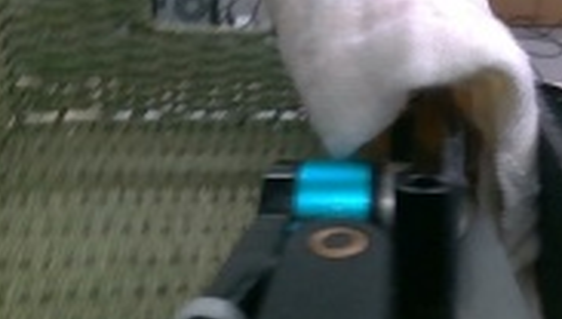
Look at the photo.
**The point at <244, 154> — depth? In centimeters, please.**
Approx. 45.9 cm.

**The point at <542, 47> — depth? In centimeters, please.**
Approx. 238.7 cm.

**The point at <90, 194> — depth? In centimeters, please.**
Approx. 41.9 cm.

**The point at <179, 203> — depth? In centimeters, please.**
Approx. 41.4 cm.

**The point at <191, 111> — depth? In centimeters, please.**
Approx. 48.5 cm.

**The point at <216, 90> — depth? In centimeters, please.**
Approx. 47.9 cm.

